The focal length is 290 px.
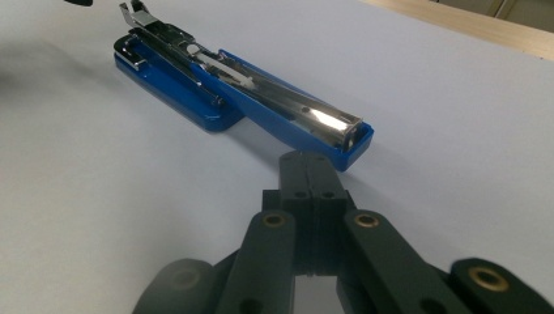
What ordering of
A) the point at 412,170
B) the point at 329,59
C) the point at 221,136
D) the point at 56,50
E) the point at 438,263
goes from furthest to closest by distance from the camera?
the point at 56,50, the point at 329,59, the point at 221,136, the point at 412,170, the point at 438,263

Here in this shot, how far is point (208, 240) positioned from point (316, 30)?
20.9cm

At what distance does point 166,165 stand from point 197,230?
0.047m

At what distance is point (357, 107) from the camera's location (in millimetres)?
190

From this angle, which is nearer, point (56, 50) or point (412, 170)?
point (412, 170)

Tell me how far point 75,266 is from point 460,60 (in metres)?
0.282

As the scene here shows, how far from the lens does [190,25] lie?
0.272 meters

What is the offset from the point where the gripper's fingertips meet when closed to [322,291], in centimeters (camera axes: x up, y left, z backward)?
(-4.9, -1.0, -0.5)

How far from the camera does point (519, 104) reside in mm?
187

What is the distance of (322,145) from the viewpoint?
127mm

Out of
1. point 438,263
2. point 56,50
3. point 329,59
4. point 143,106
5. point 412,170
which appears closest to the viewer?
point 438,263

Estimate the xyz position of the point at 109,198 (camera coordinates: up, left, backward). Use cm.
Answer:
(-2.2, 8.9, -15.0)

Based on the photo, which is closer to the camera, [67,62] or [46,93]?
[46,93]

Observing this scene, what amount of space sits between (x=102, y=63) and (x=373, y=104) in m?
0.218

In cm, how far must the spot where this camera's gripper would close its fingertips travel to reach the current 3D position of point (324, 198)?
3.9

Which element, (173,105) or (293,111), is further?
(173,105)

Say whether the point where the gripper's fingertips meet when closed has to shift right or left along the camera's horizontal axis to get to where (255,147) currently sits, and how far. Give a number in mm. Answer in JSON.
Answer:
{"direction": "left", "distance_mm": 21}

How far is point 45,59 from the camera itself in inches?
9.49

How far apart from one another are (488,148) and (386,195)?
0.073 meters

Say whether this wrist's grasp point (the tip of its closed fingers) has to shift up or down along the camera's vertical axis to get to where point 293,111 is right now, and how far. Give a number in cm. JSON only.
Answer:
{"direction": "up", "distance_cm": 2.8}

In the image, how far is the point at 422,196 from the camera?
14.5cm

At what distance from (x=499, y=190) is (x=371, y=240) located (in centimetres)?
12.8

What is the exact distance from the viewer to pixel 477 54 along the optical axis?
8.91 inches

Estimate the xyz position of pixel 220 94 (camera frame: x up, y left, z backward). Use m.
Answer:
(0.037, 0.034, -0.170)

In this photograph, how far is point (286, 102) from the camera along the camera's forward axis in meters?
0.141

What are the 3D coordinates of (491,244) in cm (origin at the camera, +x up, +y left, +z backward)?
(-4.0, -9.8, -12.8)

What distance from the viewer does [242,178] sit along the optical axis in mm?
156
